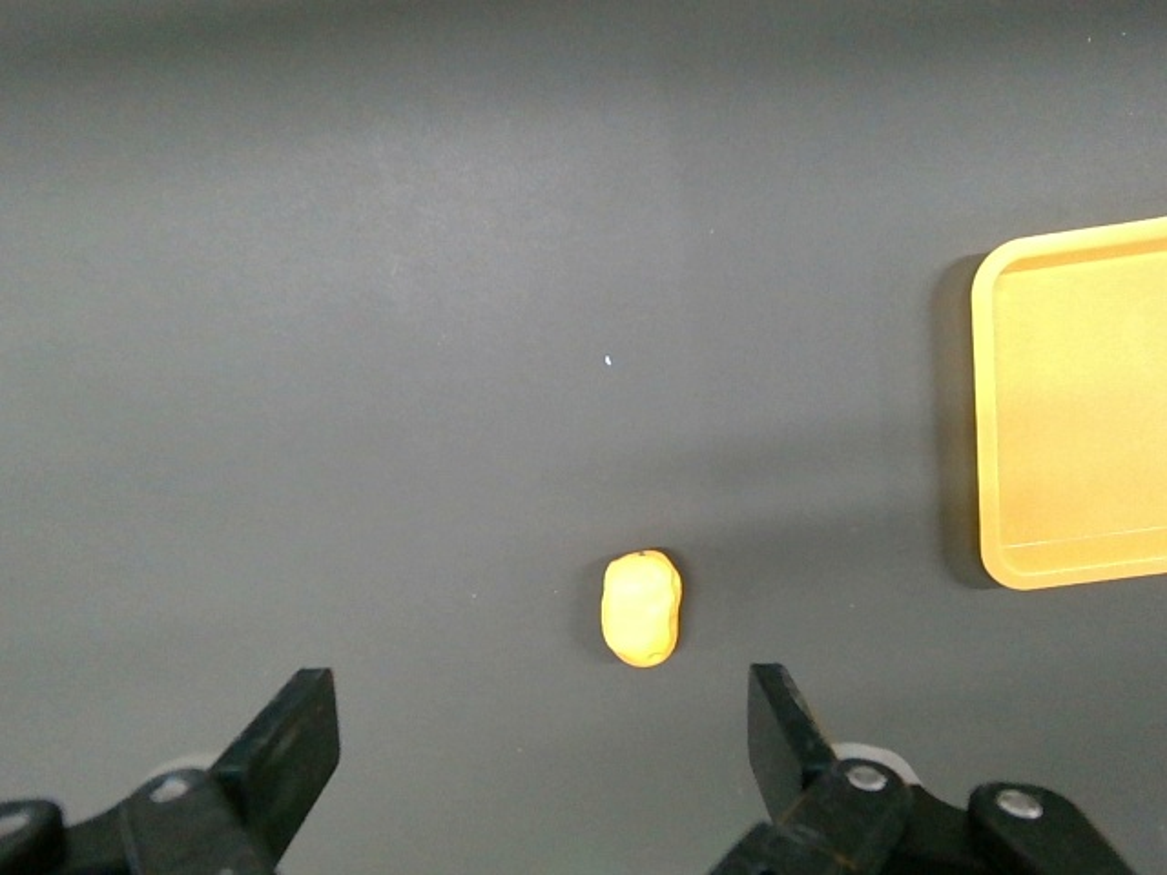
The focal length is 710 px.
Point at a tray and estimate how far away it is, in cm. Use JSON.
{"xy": [1067, 305], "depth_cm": 50.7}
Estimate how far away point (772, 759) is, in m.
0.132
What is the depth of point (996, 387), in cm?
51.6
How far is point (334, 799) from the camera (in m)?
0.601
